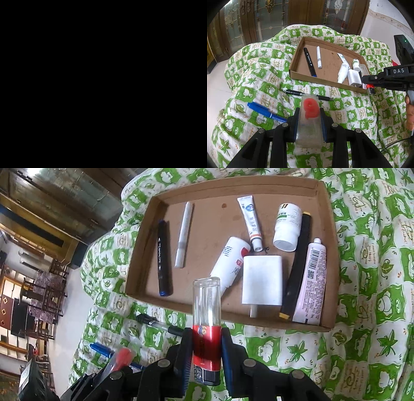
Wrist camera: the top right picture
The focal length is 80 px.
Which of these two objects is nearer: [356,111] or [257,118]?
[257,118]

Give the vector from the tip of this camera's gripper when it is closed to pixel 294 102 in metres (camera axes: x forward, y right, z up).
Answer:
(0.070, -0.039, -0.001)

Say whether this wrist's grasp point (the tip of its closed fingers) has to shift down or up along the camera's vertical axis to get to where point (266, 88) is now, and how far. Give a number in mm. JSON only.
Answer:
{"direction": "up", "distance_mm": 35}

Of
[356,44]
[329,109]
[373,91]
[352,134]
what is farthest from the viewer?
[356,44]

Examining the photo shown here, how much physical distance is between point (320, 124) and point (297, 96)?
13.7 centimetres

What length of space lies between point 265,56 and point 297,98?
17.8 centimetres

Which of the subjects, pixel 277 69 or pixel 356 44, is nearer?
pixel 277 69

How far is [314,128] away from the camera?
0.287 ft

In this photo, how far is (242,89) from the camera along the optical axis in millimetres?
122

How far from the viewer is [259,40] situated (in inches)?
35.31

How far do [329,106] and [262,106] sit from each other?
166 millimetres

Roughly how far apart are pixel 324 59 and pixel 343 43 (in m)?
0.135

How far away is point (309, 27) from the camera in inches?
10.25

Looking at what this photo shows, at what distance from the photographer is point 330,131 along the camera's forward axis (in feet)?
0.233

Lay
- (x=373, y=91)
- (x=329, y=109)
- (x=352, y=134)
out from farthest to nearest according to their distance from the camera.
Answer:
1. (x=329, y=109)
2. (x=373, y=91)
3. (x=352, y=134)

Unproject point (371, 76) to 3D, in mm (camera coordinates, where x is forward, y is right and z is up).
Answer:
(127, 128, 26)

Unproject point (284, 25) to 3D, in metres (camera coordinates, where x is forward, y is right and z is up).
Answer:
(0.765, -0.323, 0.841)

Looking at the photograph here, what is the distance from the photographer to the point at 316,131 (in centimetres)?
8.3

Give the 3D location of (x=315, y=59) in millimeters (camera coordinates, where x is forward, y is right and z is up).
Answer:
(275, 23, 106)

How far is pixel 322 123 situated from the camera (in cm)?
8.5

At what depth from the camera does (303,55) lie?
0.909 feet

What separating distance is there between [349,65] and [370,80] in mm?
194

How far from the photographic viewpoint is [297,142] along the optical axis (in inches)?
2.67

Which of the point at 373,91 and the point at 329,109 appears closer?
the point at 373,91

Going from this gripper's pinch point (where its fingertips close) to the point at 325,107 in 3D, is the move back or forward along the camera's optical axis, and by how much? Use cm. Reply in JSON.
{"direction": "forward", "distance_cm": 7.3}

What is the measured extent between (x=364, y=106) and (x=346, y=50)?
25.8 cm

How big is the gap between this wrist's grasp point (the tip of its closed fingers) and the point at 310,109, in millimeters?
17
